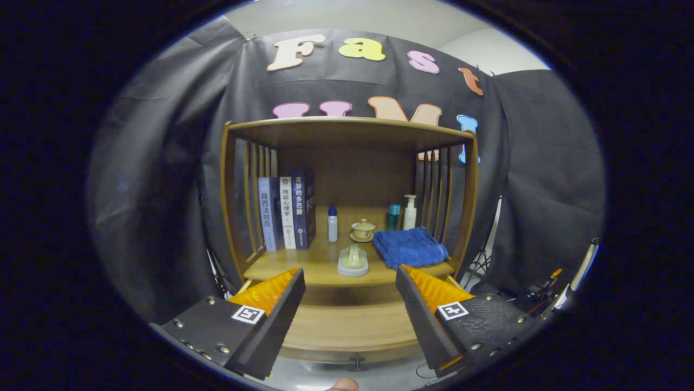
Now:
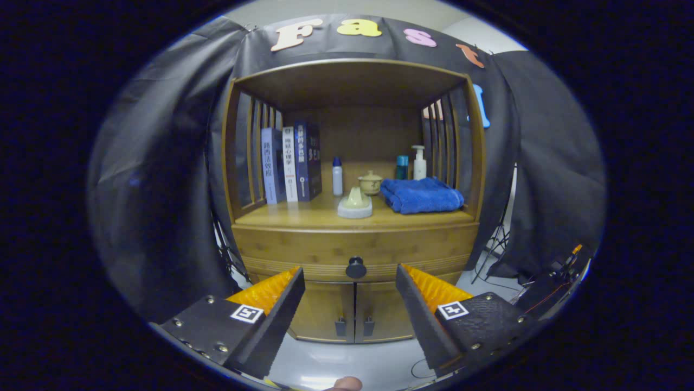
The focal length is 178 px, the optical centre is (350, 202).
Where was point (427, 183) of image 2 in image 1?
[416, 235]
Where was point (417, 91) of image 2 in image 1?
[416, 142]
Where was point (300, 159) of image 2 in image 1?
[298, 212]
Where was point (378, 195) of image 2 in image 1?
[370, 243]
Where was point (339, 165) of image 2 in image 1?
[335, 214]
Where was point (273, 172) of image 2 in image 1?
[272, 223]
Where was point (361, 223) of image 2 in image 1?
[359, 281]
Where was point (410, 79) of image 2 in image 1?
[413, 135]
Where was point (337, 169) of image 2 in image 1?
[333, 219]
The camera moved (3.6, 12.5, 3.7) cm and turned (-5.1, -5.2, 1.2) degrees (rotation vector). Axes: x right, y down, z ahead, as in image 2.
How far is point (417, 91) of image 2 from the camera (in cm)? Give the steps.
In image 1: (416, 142)
Lens distortion: too large to triangulate
Estimated depth ≈ 39.3 cm
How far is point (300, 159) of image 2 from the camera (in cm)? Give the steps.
In image 1: (298, 212)
Lens distortion: too large to triangulate
Estimated depth ≈ 48.0 cm
